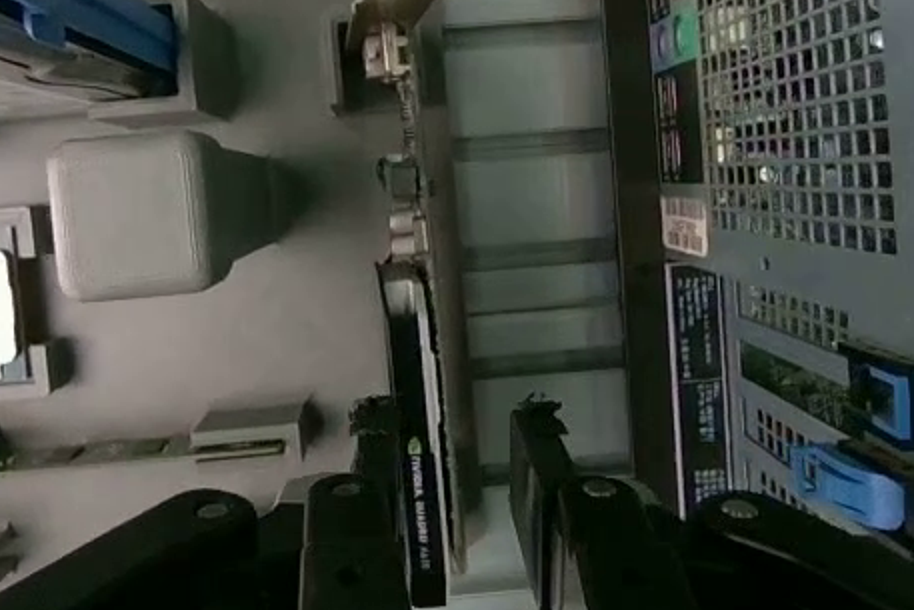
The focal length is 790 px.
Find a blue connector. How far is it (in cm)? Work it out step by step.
Location: (829, 479)
Edges: (791, 459), (904, 510)
Size in the image = √((904 − 791)² + (510 − 459)²) = 124 px
True size ≈ 2.3 cm
Depth = focal length × true size / size in the image = 790 × 2.3 / 124 = 14.7 cm
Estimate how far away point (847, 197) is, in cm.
16.0
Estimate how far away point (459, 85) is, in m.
0.284
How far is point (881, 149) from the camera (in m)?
0.148
